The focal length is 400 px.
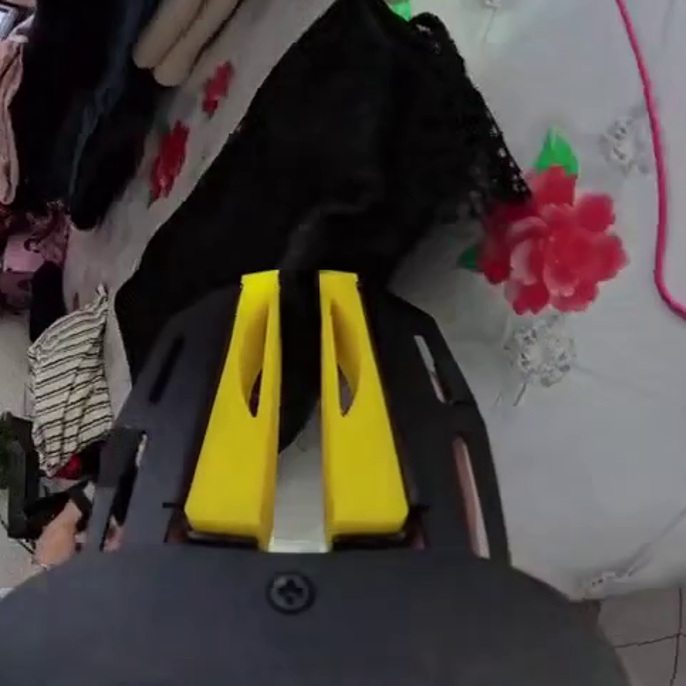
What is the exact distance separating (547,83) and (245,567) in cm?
27.3

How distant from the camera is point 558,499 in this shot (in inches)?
7.82

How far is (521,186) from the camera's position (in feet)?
0.682

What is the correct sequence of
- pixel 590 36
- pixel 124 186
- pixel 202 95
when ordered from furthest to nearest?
pixel 124 186, pixel 202 95, pixel 590 36

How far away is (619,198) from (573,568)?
0.646 ft

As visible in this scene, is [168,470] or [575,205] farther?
[575,205]

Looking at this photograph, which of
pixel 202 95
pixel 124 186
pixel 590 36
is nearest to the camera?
pixel 590 36

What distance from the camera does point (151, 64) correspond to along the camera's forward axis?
492 mm

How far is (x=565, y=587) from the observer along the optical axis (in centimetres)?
18.9

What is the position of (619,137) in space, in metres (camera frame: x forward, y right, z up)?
(0.172, 0.155, 0.103)

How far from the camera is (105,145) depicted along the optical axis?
0.649m

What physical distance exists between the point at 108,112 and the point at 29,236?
833 millimetres

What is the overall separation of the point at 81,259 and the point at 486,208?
1.089 meters

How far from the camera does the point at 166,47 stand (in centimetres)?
46.8

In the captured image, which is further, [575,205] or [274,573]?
[575,205]

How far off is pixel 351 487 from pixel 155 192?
0.682m

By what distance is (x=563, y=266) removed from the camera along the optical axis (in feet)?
0.659

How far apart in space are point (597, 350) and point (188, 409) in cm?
19.9

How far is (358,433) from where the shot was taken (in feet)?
0.254

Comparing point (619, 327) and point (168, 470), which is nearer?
point (168, 470)

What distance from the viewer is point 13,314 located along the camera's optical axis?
4.141 ft

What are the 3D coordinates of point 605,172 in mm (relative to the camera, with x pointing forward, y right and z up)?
(180, 146, 85)

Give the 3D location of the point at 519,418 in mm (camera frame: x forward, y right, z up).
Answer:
(218, 100, -44)
